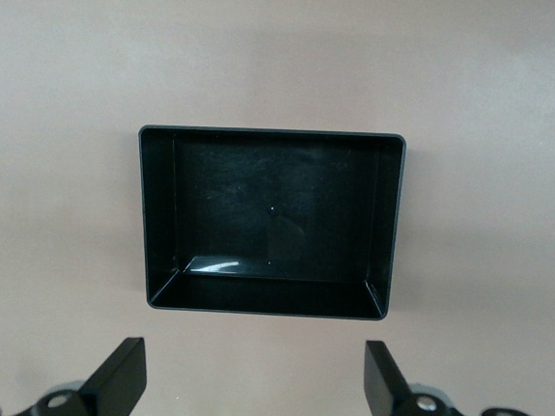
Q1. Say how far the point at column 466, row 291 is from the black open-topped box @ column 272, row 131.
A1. Approximately 0.385 m.

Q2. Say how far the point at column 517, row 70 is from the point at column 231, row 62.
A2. Approximately 0.392 m.

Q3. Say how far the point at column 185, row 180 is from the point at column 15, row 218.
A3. Approximately 0.285 m.

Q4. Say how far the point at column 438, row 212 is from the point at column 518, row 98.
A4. Approximately 0.188 m.

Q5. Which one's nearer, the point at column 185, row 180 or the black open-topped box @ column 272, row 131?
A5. The black open-topped box @ column 272, row 131.

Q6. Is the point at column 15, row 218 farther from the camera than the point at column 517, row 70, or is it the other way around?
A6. The point at column 15, row 218.

